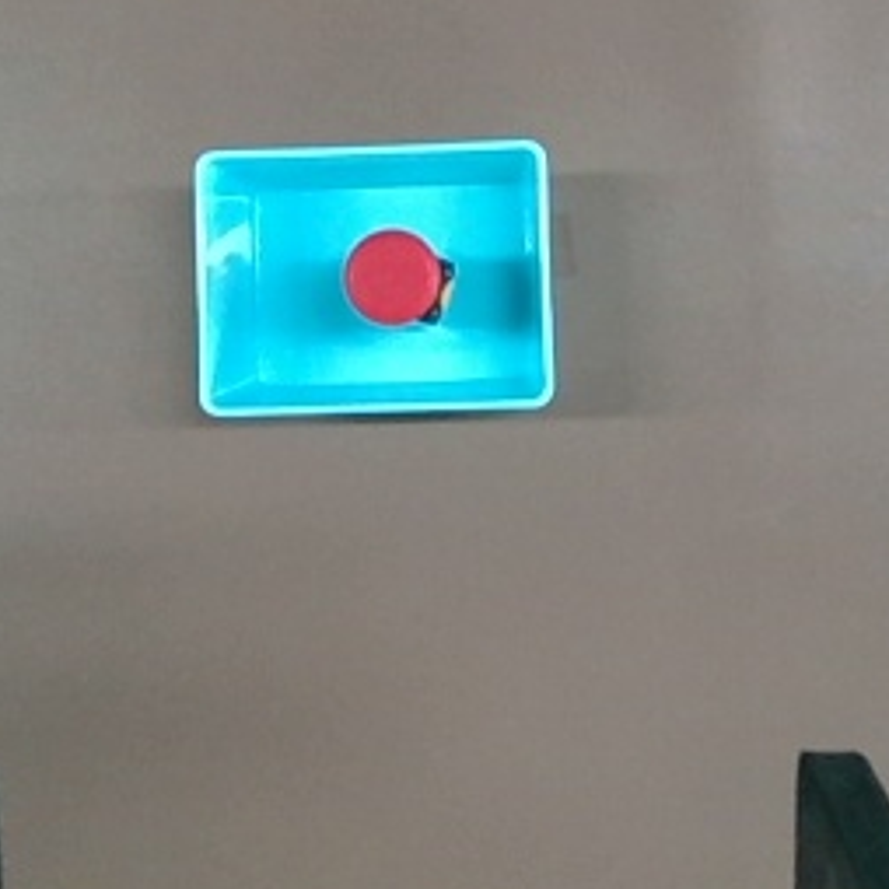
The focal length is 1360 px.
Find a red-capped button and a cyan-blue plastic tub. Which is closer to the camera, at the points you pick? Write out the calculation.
Red-capped button: pixel (390, 278), depth ~ 53.9 cm
Cyan-blue plastic tub: pixel (257, 344), depth ~ 61.6 cm
Depths: 53.9 < 61.6
Closer to the camera: red-capped button
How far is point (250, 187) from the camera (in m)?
0.60
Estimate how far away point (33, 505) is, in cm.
62.4
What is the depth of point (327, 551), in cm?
61.9
